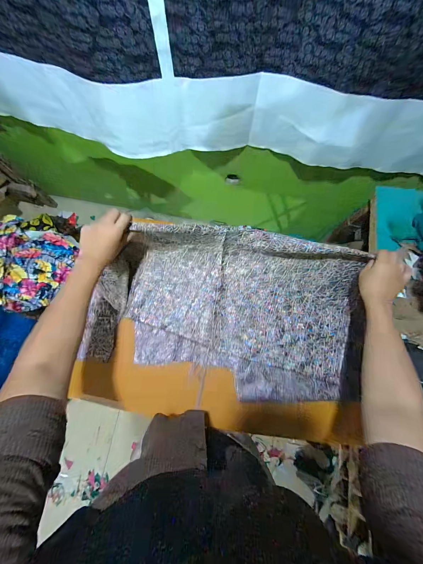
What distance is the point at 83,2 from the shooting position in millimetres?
417

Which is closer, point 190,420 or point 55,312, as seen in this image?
point 55,312

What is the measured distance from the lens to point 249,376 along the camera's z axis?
21.19 inches

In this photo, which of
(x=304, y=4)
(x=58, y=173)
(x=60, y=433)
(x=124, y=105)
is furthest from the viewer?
(x=58, y=173)

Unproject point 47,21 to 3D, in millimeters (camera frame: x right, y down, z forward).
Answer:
(-344, -546, 476)

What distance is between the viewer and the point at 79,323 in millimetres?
368

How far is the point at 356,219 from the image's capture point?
0.917 metres

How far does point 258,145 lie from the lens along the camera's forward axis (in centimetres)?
75.2

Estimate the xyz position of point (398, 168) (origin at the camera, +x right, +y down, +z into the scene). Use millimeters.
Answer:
(619, -378, 751)

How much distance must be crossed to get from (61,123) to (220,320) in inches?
34.27

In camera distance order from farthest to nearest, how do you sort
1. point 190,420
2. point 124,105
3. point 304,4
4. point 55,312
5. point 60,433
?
1. point 124,105
2. point 304,4
3. point 190,420
4. point 55,312
5. point 60,433

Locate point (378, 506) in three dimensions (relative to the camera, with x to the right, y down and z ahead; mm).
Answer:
(198, 265, 268)

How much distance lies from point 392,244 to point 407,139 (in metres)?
0.298

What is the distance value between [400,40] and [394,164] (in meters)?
0.382

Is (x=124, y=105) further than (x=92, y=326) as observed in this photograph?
Yes

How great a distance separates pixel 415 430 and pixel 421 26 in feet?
2.273

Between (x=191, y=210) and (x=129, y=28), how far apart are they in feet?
2.987

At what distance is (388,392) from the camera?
31.3 centimetres

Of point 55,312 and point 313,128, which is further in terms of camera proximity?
point 313,128

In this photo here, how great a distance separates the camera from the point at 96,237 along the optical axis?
392 millimetres

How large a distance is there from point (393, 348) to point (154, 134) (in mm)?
815

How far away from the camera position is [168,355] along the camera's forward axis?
551mm

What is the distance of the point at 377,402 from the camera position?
313 mm
